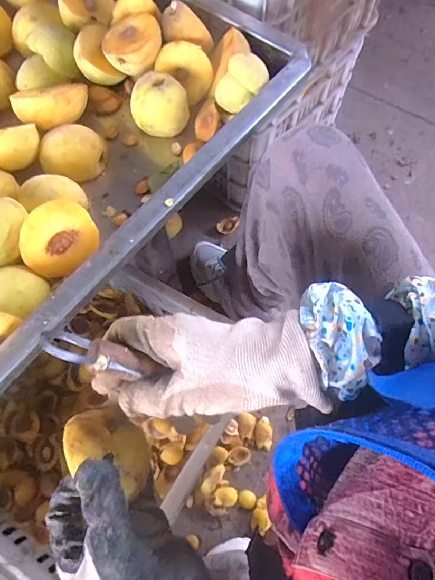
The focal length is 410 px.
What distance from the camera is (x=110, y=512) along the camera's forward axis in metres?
0.25

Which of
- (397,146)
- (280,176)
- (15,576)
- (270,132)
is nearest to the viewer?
(280,176)

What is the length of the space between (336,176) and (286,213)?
5.6 centimetres

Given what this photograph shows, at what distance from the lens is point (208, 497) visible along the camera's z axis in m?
0.66

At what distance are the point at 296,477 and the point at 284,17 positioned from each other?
52.1 centimetres

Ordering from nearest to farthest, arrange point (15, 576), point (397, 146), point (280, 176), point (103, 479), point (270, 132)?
point (103, 479) → point (280, 176) → point (15, 576) → point (270, 132) → point (397, 146)

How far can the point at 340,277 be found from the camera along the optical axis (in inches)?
14.40

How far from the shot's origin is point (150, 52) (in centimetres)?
43.5

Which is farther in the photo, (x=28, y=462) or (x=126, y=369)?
(x=28, y=462)

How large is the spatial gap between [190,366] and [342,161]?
220mm

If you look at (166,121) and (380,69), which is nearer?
(166,121)

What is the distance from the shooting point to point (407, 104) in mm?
1018

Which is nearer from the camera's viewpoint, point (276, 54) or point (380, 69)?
point (276, 54)

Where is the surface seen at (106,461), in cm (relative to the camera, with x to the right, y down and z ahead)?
(-7.1, 11.1, 26.1)

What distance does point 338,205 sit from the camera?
348mm

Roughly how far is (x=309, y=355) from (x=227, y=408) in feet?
0.20

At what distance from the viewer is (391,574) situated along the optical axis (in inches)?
8.19

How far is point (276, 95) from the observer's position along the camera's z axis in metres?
0.41

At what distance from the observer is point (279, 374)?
0.855ft

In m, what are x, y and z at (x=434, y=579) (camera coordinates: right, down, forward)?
(0.106, 0.141, 0.199)

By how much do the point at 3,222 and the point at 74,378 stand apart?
273mm

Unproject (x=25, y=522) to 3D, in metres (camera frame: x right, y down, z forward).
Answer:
(-0.238, 0.287, 0.502)

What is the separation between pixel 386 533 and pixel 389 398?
74 millimetres
